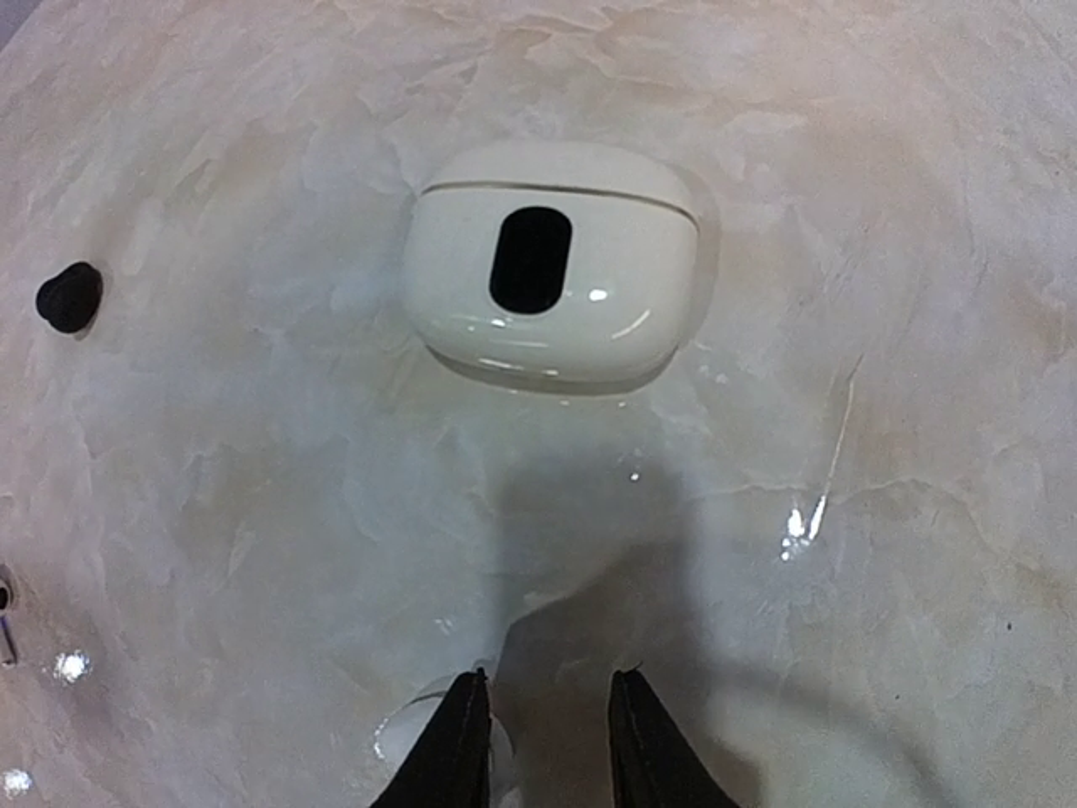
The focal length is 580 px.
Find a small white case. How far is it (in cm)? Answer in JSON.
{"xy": [551, 251], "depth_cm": 9.1}
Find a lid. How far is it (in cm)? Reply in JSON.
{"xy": [569, 167], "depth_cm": 9.4}
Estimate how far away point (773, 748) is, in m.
0.091
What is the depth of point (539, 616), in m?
0.103
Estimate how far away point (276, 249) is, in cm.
12.8
